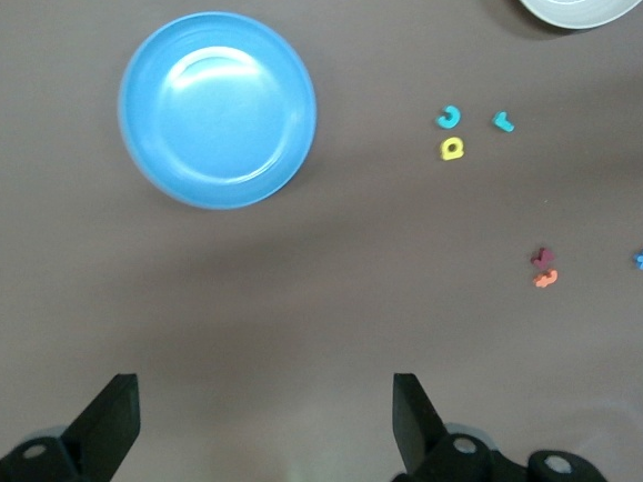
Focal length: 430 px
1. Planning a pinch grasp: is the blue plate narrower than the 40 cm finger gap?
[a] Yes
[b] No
[a]
